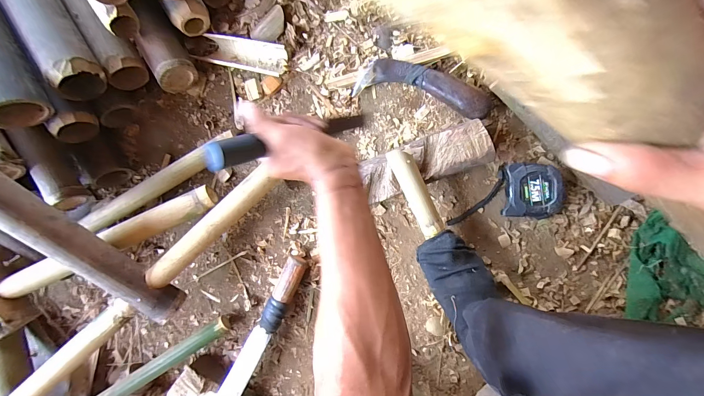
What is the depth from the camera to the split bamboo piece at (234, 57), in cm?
55.5
